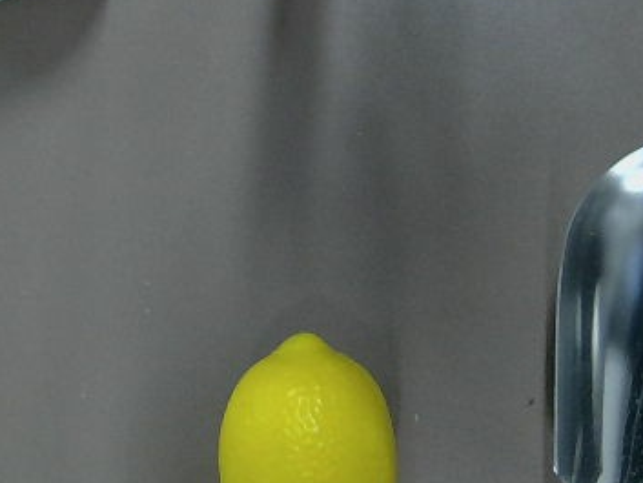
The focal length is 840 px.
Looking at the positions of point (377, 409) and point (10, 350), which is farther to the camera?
point (10, 350)

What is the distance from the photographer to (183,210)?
14.37 inches

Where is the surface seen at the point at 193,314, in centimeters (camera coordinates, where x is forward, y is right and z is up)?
(35.9, -5.4, -3.1)

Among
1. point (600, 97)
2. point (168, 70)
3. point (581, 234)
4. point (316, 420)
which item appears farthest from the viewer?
point (168, 70)

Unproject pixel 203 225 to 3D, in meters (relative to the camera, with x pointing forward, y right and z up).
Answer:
(0.363, -0.051, 0.007)

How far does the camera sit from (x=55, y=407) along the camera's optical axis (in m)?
0.36

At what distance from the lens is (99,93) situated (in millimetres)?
375

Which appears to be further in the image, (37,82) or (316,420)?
(37,82)

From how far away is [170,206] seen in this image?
0.37 meters

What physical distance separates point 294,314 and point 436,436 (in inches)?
2.98

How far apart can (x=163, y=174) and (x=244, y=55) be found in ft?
0.21

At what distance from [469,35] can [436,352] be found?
0.14 metres

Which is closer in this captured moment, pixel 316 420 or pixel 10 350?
pixel 316 420

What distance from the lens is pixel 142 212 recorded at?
36.7cm

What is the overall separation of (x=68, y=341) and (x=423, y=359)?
15.1 centimetres

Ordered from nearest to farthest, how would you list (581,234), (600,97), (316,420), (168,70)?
(316,420) < (581,234) < (600,97) < (168,70)

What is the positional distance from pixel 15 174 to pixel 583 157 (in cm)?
24.7

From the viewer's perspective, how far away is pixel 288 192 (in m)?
0.36

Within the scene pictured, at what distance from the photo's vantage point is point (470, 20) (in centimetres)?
36.1

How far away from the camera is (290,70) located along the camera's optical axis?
1.204 feet

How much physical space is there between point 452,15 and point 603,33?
0.209ft

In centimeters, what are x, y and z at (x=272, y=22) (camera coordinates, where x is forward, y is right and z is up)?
(37.1, -2.2, 9.7)

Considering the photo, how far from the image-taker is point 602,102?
13.80 inches
